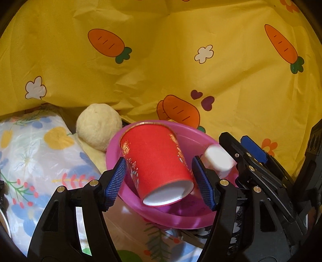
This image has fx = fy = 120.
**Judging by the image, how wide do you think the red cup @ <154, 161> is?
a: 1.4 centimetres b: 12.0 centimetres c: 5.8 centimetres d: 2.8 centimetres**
c

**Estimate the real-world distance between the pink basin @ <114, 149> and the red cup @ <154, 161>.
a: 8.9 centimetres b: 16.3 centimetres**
a

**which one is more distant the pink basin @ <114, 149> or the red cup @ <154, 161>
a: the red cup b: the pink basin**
b

